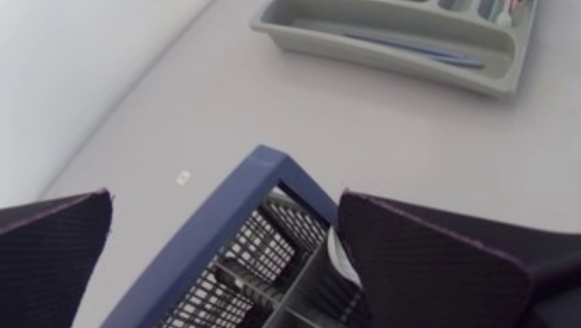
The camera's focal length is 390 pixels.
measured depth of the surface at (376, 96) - 428 millimeters
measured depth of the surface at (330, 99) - 454 millimeters
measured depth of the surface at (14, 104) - 504 millimeters
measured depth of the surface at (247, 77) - 537 millimeters
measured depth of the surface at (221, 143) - 484 millimeters
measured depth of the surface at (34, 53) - 505 millimeters
